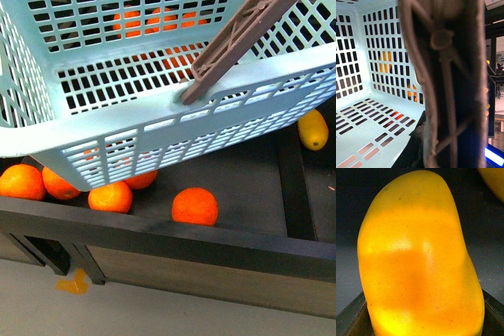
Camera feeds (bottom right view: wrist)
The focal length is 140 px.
Q: how far apart pixel [377, 242] and the mango at [418, 256]
A: roughly 0.020m
Q: how far apart pixel [438, 192] and pixel [459, 265]
A: roughly 0.036m
Q: how far apart pixel [398, 309] and pixel [442, 200]
A: roughly 0.054m
